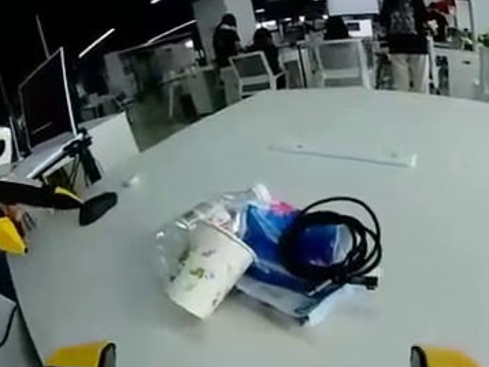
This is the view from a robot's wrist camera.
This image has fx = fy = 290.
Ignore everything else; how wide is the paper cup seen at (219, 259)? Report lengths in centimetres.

5.1 centimetres.

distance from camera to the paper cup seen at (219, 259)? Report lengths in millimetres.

260 millimetres.

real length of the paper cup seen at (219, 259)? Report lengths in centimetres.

8.1 centimetres.

